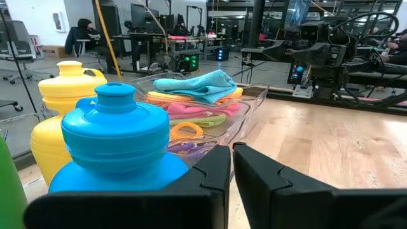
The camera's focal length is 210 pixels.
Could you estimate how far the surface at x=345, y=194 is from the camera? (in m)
0.033 m
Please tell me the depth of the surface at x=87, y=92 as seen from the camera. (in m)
0.195 m
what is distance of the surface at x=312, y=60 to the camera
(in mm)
478 mm
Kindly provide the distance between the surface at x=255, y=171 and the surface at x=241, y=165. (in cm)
1.7 cm
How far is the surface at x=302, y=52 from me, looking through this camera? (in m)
0.470 m
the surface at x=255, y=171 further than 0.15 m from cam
nope
